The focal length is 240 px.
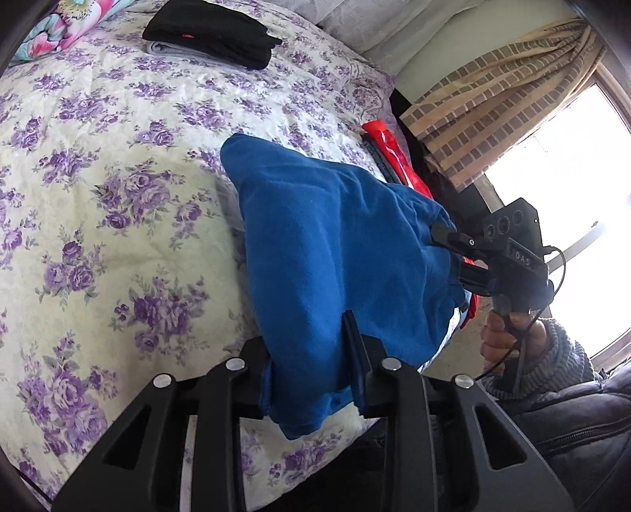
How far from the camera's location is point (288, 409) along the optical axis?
0.088 metres

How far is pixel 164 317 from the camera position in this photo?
13.1 centimetres

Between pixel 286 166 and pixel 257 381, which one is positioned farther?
pixel 286 166

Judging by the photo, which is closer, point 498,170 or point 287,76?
point 287,76

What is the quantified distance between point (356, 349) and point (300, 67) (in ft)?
2.414

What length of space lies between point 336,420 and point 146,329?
157 millimetres

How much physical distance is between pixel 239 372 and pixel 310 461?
0.447 ft

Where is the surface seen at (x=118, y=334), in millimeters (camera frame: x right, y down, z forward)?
(-115, 45, 105)

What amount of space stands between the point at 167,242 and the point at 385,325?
0.159 meters

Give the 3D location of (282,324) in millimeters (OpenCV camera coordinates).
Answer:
(-12, 27, 97)

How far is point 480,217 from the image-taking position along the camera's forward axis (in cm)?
77.7

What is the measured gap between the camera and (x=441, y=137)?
717 mm

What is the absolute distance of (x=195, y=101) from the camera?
239mm

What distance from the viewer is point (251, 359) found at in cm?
8.4

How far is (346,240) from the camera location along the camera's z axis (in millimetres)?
139

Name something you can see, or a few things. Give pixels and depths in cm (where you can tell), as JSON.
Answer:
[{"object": "bed", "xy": [118, 244], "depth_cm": 12.7}, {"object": "curtain", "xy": [493, 99]}]

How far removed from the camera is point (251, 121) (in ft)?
0.944
